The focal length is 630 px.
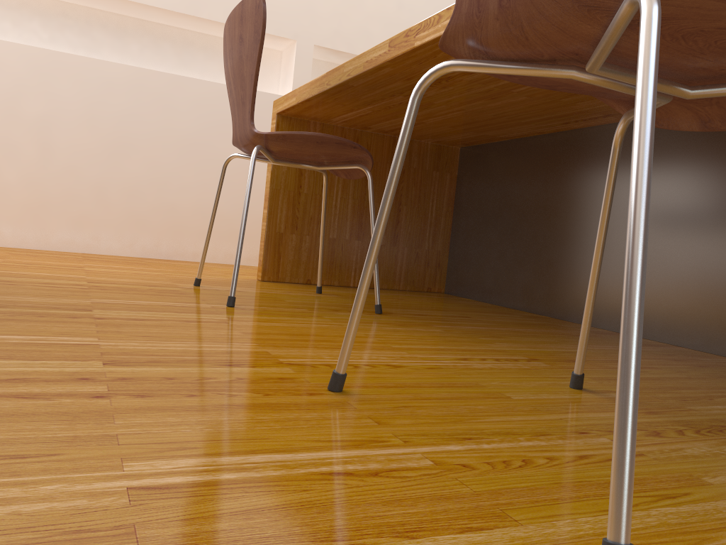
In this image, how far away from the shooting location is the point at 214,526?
14.4 inches

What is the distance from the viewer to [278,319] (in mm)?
1241

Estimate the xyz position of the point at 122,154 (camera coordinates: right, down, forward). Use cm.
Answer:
(-101, -49, 263)

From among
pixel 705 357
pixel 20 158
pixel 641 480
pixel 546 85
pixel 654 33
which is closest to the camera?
pixel 654 33

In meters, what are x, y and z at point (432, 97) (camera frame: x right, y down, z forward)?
(0.18, -0.45, 1.63)

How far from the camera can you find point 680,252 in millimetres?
1491

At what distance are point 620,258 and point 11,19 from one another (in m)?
2.54

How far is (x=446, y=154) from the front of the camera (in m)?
2.36

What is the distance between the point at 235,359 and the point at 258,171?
214 centimetres

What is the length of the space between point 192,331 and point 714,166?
1.20m

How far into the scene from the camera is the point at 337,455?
1.66 ft

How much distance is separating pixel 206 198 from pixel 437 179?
106 centimetres

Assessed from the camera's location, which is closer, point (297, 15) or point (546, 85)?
point (546, 85)

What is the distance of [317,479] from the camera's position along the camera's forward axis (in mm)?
452

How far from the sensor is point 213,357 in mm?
829

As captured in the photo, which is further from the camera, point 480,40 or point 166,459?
point 480,40

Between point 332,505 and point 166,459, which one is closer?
point 332,505

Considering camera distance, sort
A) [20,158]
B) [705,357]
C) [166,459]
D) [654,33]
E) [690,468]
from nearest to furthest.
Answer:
[654,33], [166,459], [690,468], [705,357], [20,158]

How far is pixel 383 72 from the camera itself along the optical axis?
4.71ft

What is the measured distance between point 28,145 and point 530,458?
2.52 meters

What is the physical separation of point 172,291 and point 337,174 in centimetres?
55

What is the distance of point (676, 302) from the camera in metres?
1.49

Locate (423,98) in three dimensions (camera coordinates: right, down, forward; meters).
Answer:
(0.16, -0.46, 1.65)
